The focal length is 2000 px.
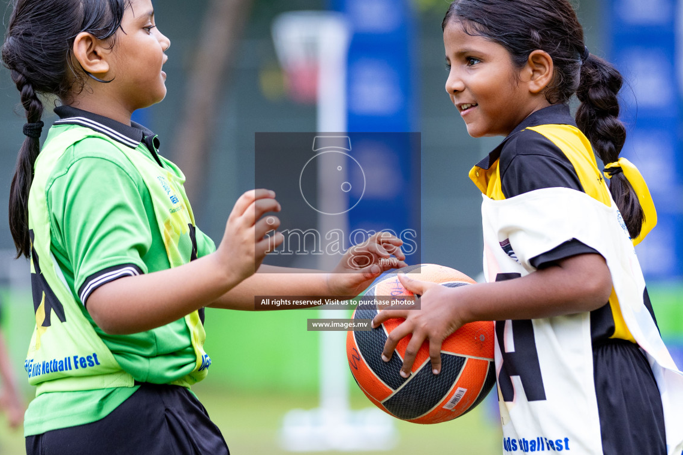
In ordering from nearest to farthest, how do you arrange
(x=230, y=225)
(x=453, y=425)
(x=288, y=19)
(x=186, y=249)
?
(x=230, y=225), (x=186, y=249), (x=453, y=425), (x=288, y=19)

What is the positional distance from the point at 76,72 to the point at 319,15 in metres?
26.5

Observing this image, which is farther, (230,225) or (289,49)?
(289,49)

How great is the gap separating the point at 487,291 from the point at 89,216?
3.39 feet

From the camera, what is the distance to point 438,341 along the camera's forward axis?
15.2 ft

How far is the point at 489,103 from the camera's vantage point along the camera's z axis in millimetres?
4931

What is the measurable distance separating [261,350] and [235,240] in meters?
23.7

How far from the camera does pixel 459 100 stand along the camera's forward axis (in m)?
4.99

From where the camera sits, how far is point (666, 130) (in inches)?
1030

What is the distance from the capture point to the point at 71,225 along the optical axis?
3.96m

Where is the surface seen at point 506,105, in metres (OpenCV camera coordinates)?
(0.41, -0.30, 4.93)

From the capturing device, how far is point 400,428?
2112 cm

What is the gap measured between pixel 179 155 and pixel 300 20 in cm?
571

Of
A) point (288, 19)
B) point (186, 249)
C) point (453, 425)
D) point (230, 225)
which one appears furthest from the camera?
point (288, 19)

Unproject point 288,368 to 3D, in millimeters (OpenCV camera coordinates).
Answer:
(-722, 1906, 27089)

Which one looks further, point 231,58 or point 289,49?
point 231,58

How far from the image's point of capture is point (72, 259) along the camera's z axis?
398 centimetres

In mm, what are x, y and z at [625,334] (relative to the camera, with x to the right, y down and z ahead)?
(655, 247, 4618)

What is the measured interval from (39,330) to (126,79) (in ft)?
1.98

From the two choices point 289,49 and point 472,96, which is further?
point 289,49

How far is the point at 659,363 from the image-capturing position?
183 inches

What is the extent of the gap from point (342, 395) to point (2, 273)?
10.3 meters

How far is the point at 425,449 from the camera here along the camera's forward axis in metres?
17.6
